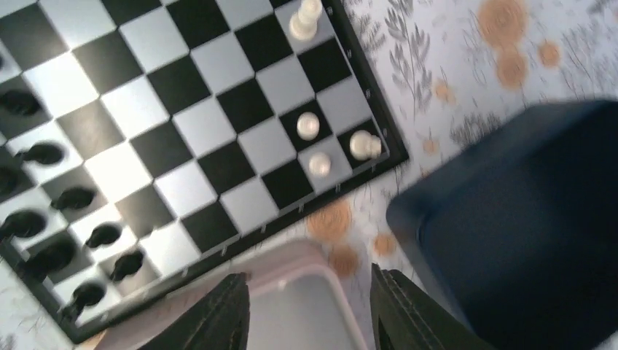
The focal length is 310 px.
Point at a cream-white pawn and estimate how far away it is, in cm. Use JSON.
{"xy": [303, 21], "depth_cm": 19.5}
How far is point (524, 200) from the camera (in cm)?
28.5
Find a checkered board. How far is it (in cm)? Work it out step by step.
Location: (174, 83)
Opposite edges: (14, 171), (385, 171)
Apparent size = 385 - 14 = 371 px
Real size ~ 24.9 cm
Depth = focal length * real size / apparent size = 310 * 24.9 / 371 = 20.8 cm
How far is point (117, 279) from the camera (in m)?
0.212
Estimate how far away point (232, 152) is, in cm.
21.7
